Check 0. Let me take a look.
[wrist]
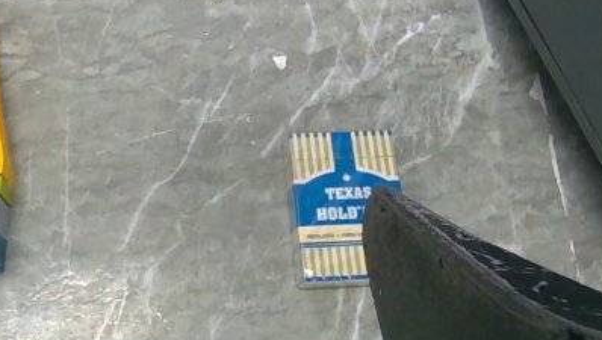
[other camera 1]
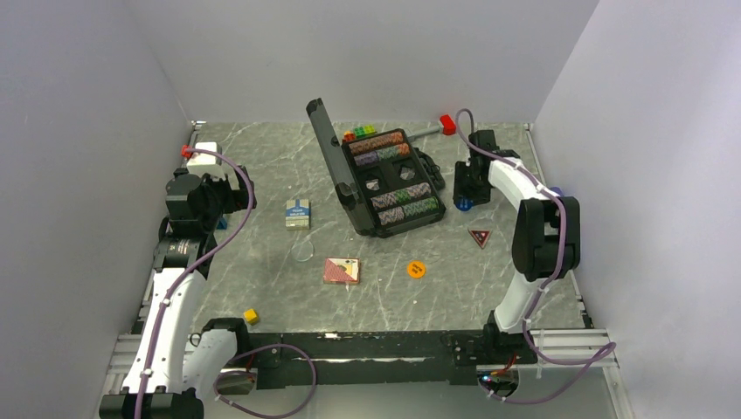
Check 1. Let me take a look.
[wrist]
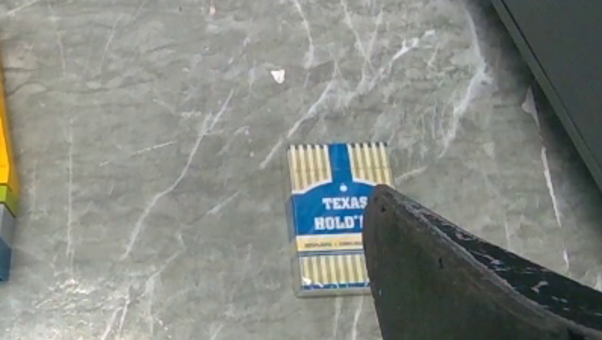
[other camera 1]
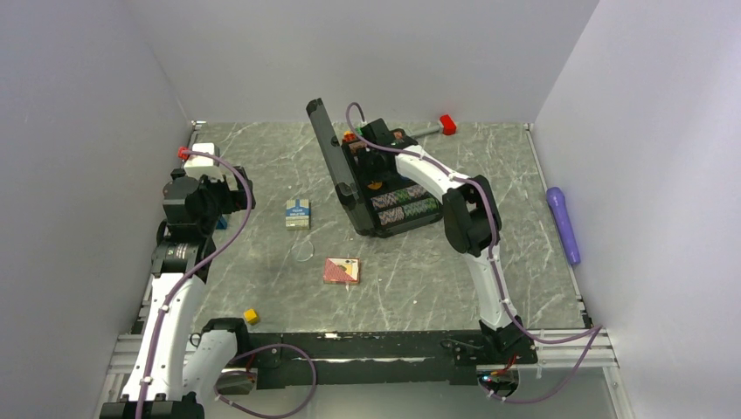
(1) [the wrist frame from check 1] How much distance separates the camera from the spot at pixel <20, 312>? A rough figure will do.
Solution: About 37 centimeters.
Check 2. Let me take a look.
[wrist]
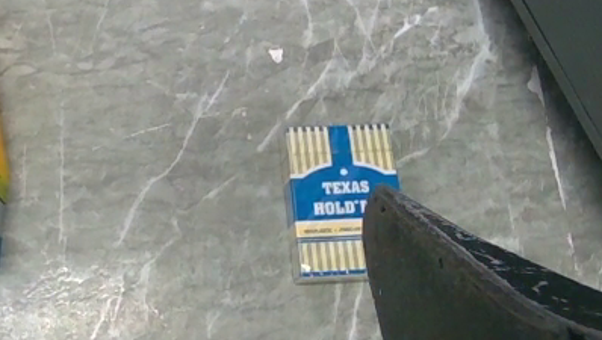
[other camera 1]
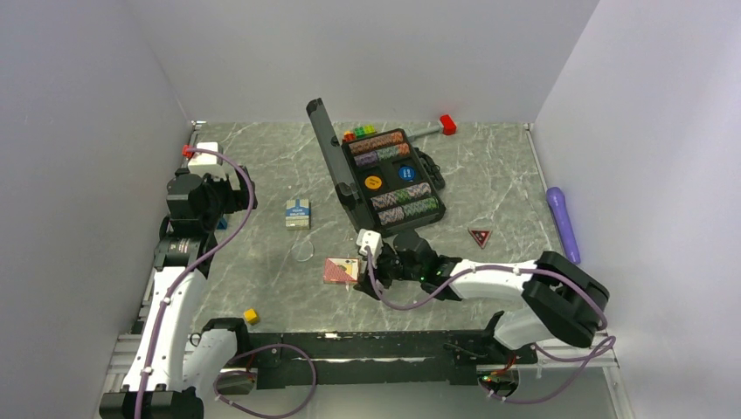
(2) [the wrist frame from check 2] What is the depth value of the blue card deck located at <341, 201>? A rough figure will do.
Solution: It's roughly 39 centimeters from the lens.
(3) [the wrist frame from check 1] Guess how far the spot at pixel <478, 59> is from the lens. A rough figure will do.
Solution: That's 49 centimeters.
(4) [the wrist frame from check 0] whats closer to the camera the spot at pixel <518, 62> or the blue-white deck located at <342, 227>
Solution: The blue-white deck located at <342, 227> is closer.
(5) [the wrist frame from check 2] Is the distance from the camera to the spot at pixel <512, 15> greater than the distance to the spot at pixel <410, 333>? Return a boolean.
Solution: True
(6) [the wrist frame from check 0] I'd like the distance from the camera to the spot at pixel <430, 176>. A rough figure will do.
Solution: Looks like 43 centimeters.
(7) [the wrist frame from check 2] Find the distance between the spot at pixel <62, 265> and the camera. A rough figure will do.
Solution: About 37 centimeters from the camera.
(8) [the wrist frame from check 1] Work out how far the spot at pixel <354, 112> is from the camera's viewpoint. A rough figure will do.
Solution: Roughly 45 centimeters.
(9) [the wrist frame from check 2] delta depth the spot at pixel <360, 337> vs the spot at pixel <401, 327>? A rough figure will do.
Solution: 26 centimeters.
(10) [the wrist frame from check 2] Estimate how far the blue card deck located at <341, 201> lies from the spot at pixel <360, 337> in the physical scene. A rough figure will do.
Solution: It comes to 8 centimeters.
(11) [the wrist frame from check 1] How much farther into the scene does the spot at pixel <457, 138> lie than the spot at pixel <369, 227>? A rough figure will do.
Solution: That's about 31 centimeters.
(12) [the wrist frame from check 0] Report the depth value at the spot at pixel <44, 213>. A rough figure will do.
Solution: That's 38 centimeters.
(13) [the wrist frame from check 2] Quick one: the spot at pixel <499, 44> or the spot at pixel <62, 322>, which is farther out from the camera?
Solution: The spot at pixel <499, 44> is further away.
